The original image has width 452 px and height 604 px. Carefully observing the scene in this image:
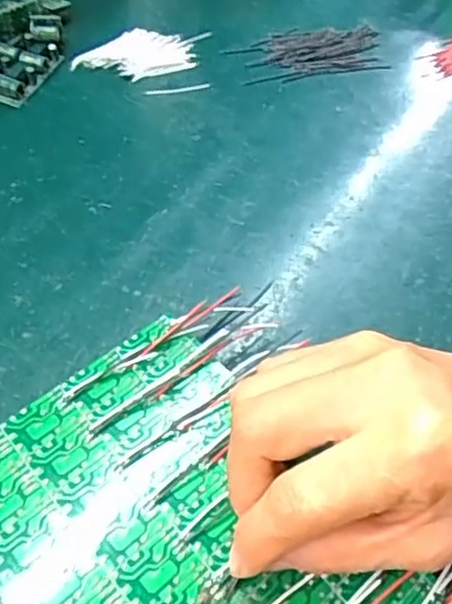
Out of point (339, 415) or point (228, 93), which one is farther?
point (228, 93)

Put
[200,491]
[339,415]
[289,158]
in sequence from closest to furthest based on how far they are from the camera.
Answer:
[339,415], [200,491], [289,158]

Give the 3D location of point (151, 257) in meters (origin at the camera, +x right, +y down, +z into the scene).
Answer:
(-0.039, -0.024, 0.336)

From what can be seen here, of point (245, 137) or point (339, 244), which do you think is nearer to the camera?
point (339, 244)

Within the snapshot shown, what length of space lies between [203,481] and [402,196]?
210mm

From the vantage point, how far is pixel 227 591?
23.0cm

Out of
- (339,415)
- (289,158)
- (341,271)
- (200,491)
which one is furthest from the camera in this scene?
(289,158)

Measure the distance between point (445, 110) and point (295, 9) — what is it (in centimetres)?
14.4

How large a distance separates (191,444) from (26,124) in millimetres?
237

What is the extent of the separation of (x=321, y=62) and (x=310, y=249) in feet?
0.566

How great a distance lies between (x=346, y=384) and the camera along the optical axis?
0.202 m

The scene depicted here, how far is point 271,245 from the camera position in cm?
34.3

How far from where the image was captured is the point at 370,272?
337 mm

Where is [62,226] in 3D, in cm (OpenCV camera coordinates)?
(-8.8, -4.1, 34.3)

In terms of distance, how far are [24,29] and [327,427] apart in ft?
1.126

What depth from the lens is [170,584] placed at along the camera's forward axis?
231 mm

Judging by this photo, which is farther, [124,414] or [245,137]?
[245,137]

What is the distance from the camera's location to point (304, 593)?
232 mm

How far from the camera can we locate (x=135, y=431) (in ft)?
0.868

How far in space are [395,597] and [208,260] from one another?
0.177 meters

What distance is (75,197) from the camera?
1.170ft

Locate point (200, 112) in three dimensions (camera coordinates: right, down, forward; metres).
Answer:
(-0.016, -0.122, 0.409)

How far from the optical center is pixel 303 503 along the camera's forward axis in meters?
0.194
